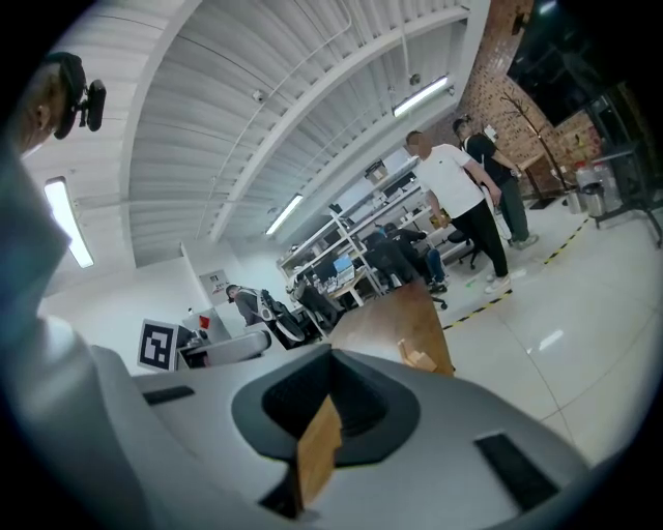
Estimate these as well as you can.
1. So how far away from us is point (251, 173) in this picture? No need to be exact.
1.8m
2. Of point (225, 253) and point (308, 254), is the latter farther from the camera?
yes
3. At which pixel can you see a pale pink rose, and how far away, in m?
not visible
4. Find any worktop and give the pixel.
(398, 312)
